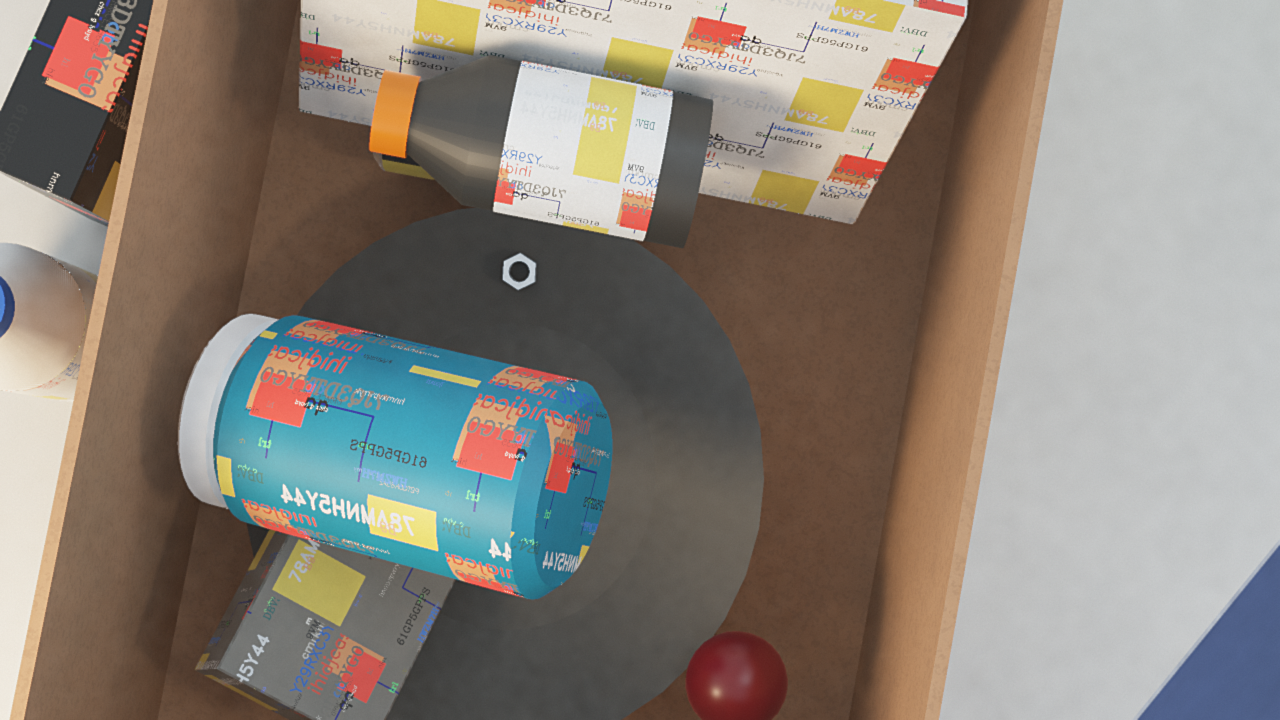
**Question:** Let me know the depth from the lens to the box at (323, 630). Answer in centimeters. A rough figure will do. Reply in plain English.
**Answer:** 83 cm from the camera.

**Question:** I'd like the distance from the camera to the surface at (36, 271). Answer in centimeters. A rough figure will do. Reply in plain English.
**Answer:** Its depth is about 82 cm.

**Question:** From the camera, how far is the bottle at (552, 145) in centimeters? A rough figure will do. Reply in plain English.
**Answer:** Roughly 76 cm from the viewpoint.

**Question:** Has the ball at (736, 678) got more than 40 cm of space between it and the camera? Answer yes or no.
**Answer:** yes

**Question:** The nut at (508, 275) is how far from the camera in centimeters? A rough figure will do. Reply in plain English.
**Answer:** The nut at (508, 275) sits about 88 cm away.

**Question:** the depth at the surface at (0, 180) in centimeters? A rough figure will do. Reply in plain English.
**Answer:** The surface at (0, 180) sits about 94 cm away.

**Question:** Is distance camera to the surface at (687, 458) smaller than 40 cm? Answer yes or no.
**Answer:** no

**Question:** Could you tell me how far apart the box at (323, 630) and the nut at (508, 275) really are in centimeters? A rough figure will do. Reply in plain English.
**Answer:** It's about 16 cm.

